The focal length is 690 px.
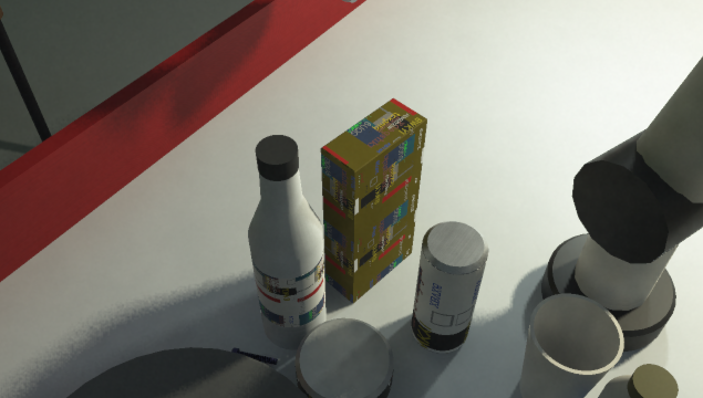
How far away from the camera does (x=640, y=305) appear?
0.63m

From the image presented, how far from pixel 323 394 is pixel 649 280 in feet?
0.96

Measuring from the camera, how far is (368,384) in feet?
1.90

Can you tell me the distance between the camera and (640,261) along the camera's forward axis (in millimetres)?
535

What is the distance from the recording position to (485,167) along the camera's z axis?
791 mm

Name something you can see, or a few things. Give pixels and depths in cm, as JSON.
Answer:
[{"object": "cup", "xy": [571, 345], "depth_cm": 59.6}, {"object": "can", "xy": [344, 368], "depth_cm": 58.7}, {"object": "box", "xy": [371, 197], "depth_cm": 57.2}]

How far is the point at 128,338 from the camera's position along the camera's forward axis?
2.109ft

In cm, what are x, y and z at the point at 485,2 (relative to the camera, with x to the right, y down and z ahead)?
(19.7, -29.0, 101.2)

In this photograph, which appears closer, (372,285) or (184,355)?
(184,355)

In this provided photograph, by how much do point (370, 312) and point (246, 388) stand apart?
0.14 metres

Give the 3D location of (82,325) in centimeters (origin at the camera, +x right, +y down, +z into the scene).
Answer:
(-25.5, 12.0, 65.2)

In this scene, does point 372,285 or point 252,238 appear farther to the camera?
point 372,285

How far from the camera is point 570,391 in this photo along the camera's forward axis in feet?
1.79

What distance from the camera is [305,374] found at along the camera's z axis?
58.3 cm

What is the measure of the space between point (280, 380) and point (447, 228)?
0.636 ft

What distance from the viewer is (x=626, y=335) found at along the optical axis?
2.012 feet

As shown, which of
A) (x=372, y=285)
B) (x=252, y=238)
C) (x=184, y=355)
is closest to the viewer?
(x=252, y=238)

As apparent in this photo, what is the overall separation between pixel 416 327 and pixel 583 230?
0.23m
